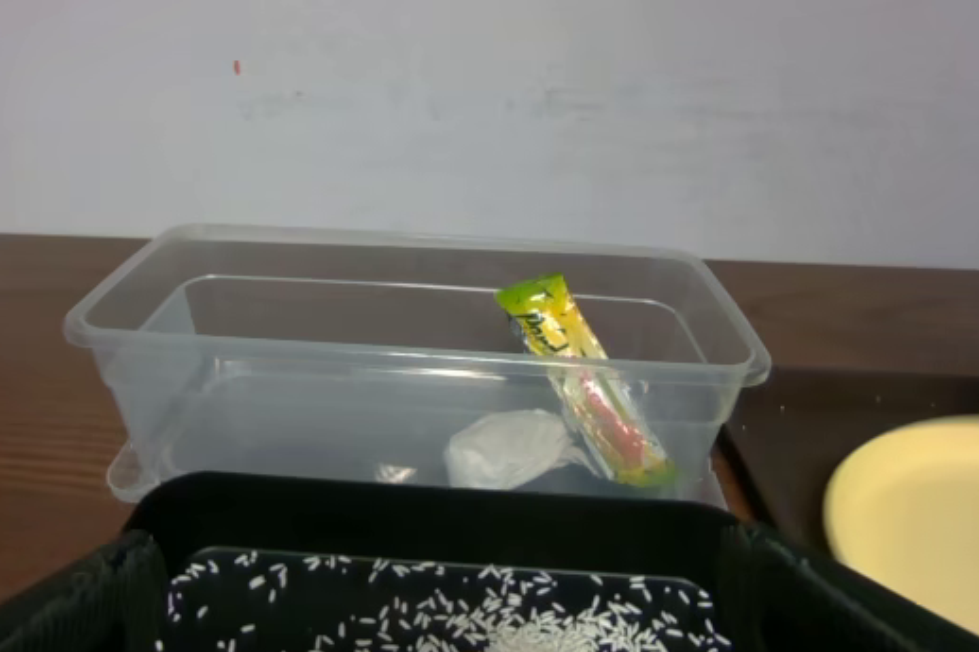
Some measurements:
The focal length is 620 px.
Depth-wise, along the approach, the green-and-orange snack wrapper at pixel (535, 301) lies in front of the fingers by 0.246m.
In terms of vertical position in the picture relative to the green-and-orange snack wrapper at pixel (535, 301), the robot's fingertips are further down.
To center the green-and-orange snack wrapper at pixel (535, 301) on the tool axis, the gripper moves 0.055m right and 0.058m down.
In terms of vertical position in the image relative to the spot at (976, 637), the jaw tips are further up.
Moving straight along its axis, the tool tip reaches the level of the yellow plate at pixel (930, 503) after 0.184m.
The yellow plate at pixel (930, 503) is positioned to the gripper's right.
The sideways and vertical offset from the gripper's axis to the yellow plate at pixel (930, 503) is 0.265m right and 0.149m down.
